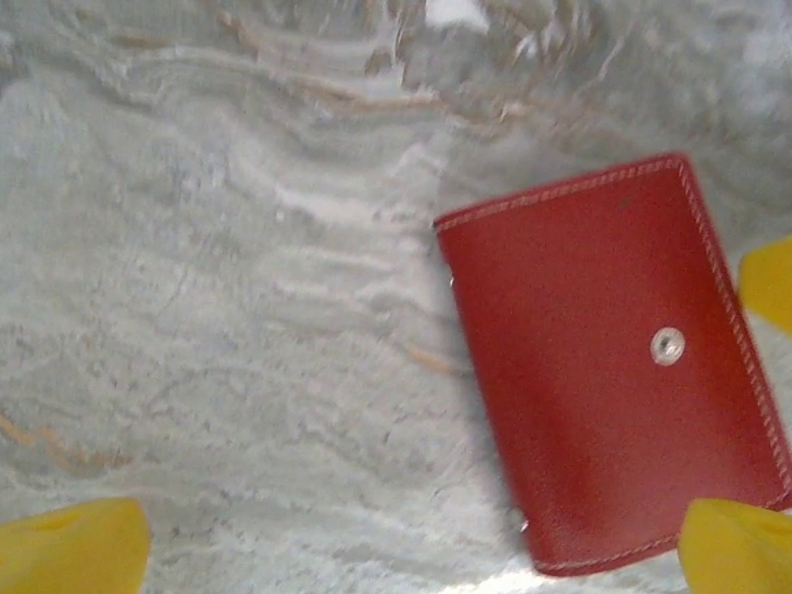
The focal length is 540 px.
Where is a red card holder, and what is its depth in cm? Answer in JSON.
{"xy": [621, 378], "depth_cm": 15.1}
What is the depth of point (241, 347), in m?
0.141
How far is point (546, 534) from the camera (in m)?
0.149
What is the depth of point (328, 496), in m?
0.145
